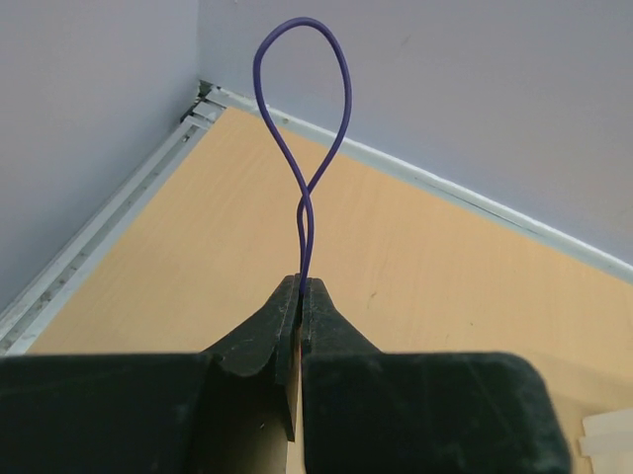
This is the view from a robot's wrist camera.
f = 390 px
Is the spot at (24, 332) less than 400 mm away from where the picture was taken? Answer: Yes.
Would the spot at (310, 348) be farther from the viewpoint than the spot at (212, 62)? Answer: No.
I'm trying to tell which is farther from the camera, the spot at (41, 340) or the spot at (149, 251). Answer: The spot at (149, 251).
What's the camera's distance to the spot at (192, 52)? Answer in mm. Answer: 419 mm.
